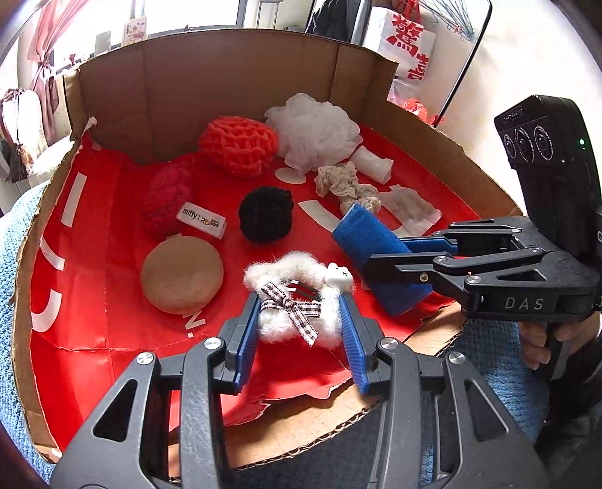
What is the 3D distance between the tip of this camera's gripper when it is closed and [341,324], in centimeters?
3.1

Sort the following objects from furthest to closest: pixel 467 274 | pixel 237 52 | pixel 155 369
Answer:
1. pixel 237 52
2. pixel 467 274
3. pixel 155 369

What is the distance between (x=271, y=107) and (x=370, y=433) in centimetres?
29.5

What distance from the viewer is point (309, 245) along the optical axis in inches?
6.47

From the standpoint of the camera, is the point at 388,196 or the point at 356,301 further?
the point at 388,196

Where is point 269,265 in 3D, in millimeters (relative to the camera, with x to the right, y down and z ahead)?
(-16, 14, 128)

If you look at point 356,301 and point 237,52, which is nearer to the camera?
point 356,301

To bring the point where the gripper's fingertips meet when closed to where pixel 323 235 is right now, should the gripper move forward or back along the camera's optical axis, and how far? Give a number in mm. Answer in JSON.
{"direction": "forward", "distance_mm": 43}

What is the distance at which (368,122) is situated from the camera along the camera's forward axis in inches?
11.56

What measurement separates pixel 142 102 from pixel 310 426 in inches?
10.49

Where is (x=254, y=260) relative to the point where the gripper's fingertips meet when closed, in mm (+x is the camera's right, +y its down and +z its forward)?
(-28, -22, 18)

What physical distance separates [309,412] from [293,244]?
0.110m

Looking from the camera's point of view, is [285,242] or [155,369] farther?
[285,242]

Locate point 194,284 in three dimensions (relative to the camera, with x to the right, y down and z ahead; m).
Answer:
(-0.060, 0.026, 0.122)

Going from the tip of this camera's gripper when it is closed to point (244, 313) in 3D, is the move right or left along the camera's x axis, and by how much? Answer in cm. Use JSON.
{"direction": "left", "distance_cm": 2.3}

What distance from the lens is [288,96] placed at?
0.225 metres

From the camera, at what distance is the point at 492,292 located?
2.72 inches

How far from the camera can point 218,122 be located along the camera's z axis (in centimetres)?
16.8

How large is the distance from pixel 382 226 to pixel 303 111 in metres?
0.135

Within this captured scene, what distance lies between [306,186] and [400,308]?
0.444ft

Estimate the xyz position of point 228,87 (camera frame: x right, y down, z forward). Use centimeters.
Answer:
(-6.9, -15.3, 18.7)

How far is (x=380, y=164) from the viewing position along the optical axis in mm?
237

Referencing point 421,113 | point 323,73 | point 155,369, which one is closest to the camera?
point 155,369

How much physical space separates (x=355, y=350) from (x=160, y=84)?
249mm

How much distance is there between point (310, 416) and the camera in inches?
2.90

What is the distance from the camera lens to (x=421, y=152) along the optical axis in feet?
0.773

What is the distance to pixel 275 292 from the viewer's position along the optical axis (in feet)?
0.365
